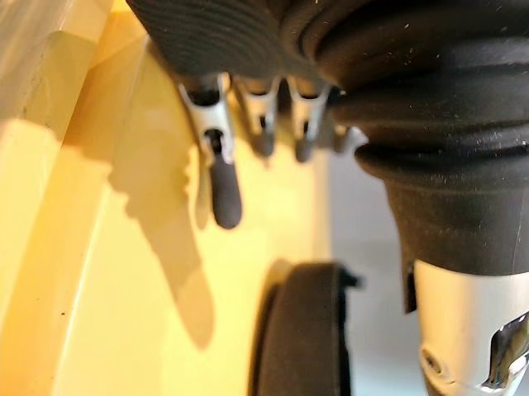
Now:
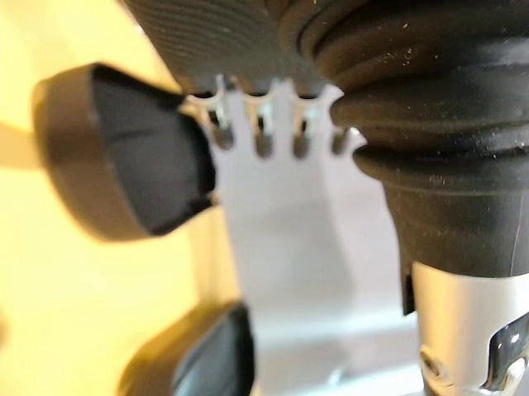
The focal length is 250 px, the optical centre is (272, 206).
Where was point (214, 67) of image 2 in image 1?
on the gripper
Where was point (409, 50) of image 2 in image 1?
on the gripper
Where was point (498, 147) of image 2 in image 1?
on the gripper
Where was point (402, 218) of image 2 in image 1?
on the gripper
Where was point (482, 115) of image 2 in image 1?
on the gripper
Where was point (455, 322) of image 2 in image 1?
on the gripper
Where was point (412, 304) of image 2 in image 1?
on the gripper
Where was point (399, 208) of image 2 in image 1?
on the gripper
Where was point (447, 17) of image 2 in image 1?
on the gripper
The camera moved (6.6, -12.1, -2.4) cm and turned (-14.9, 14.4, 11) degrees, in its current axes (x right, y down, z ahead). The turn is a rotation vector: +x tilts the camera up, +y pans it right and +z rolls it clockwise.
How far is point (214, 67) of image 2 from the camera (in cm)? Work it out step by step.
Match in image 1: it moves with the camera, so can't triangulate
Depth by eye ~ 8.7 cm
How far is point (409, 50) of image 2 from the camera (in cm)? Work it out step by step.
Match in image 1: it moves with the camera, so can't triangulate
Depth by eye ~ 4.7 cm
